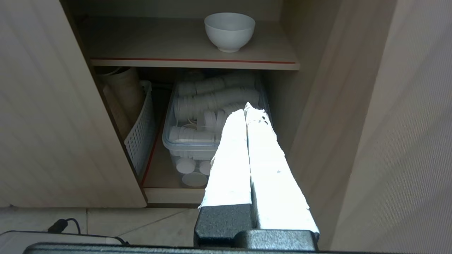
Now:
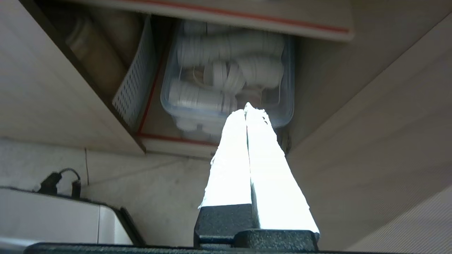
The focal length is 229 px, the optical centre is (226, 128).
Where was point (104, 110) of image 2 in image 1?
[117, 145]
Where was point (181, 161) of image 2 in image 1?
[182, 212]
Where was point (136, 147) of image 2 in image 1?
[140, 196]
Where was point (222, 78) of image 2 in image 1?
[212, 121]
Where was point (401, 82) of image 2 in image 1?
[329, 72]
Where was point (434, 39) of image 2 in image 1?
[334, 41]
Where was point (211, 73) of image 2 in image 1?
[203, 119]
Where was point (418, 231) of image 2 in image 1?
[369, 158]
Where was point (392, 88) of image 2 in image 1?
[326, 79]
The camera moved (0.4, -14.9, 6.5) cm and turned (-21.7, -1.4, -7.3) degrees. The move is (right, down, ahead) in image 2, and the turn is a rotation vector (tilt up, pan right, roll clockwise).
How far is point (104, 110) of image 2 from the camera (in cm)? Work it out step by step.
In image 1: (117, 145)
Lens distortion: small
Without the rotation = (117, 145) rotated by (21.7, 1.4, 7.3) degrees = (122, 42)
Parallax in y = 42 - 110 = -68 px
Pixels from centre = 42 - 128 = -86 px
Depth = (focal length * move down - pixels from centre * move ahead) / parallax = (229 * (-14.9) - (-86) * 6.5) / (-68) = (-3412.1 - (-559)) / (-68) = -2853.1 / (-68) = 42.0 cm
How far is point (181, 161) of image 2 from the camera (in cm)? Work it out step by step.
In image 1: (182, 212)
Lens distortion: small
Without the rotation = (182, 212) rotated by (21.7, 1.4, 7.3) degrees = (186, 116)
Parallax in y = 116 - 161 = -45 px
Pixels from centre = 116 - 128 = -12 px
Depth = (focal length * move down - pixels from centre * move ahead) / parallax = (229 * (-14.9) - (-12) * 6.5) / (-45) = (-3412.1 - (-78)) / (-45) = -3334.1 / (-45) = 74.1 cm
